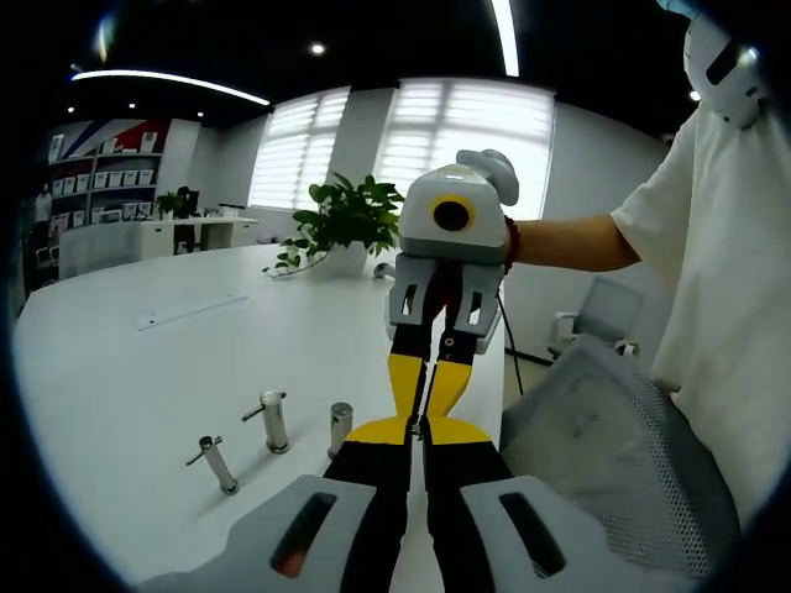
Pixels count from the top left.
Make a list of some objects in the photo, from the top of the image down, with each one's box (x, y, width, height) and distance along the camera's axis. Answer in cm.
1. white window blind: [376, 79, 178, 140]; 227.8 cm
2. white window blind: [248, 88, 102, 121]; 293.2 cm
3. green potted plant: [274, 173, 130, 104]; 80.1 cm
4. gray mesh chair: [549, 277, 95, 81]; 150.5 cm
5. metal cylinder pin: [242, 392, 47, 63]; 18.0 cm
6. metal cylinder pin: [328, 402, 25, 58]; 19.6 cm

